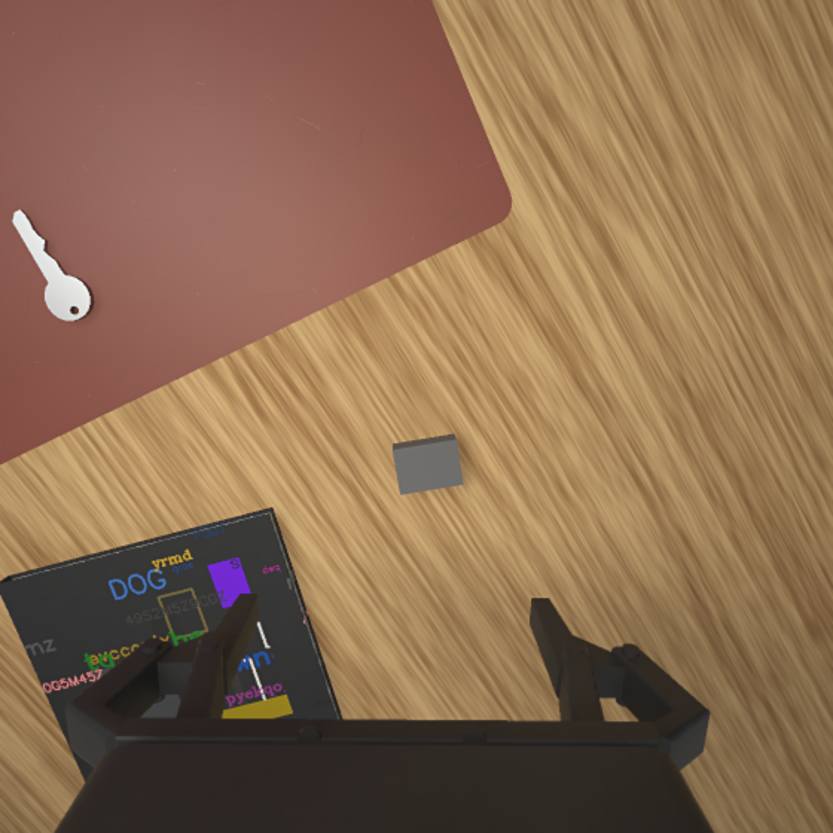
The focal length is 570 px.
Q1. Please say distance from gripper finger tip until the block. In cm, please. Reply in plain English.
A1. About 9.8 cm.

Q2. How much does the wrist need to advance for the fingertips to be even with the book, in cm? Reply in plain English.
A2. Approx. 9.3 cm.

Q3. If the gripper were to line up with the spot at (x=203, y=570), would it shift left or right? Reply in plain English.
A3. From what I can see, left.

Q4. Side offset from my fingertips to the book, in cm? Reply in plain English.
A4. Should be 11.1 cm to the left.

